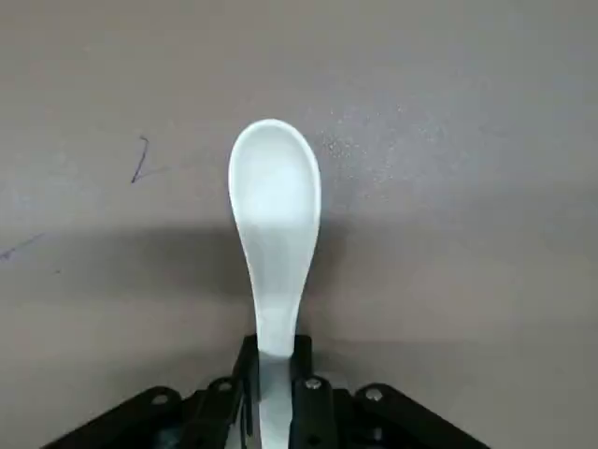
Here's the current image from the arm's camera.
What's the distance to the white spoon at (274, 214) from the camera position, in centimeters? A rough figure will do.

Roughly 14cm from the viewpoint.

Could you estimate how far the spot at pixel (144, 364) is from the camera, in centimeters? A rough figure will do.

It's roughly 16cm from the lens.

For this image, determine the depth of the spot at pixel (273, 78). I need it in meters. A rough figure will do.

0.15m, roughly.

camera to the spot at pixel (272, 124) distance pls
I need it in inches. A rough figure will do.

I'd say 5in.

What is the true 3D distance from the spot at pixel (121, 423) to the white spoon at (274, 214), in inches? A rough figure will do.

I'd say 3in.

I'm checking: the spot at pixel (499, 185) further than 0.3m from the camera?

no

